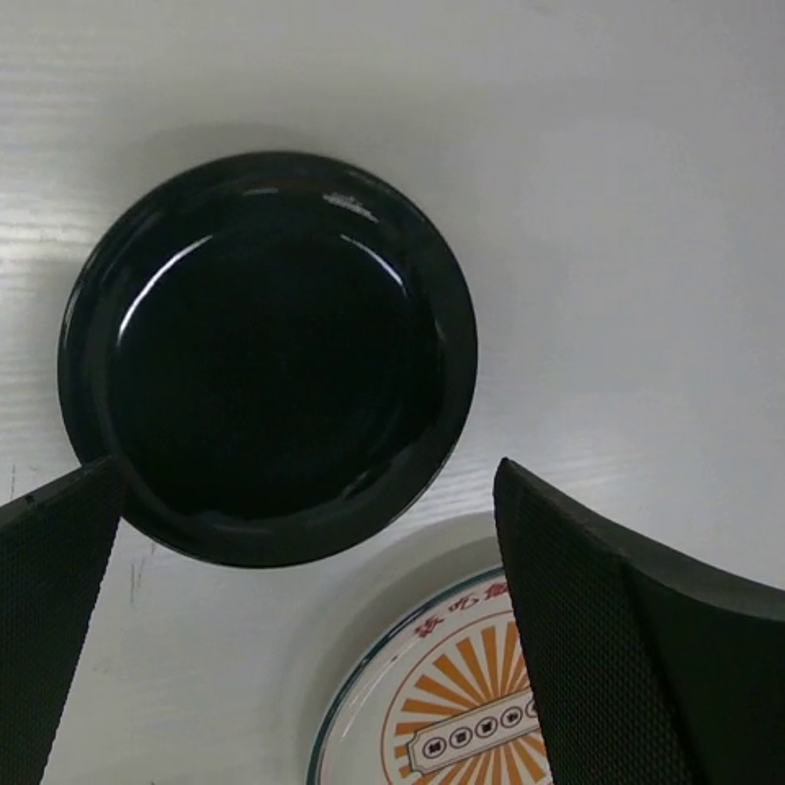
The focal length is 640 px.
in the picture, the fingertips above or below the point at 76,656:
above
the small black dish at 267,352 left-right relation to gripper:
left
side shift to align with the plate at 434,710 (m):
right: 0.06
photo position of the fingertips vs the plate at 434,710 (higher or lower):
higher
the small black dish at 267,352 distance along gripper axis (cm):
8
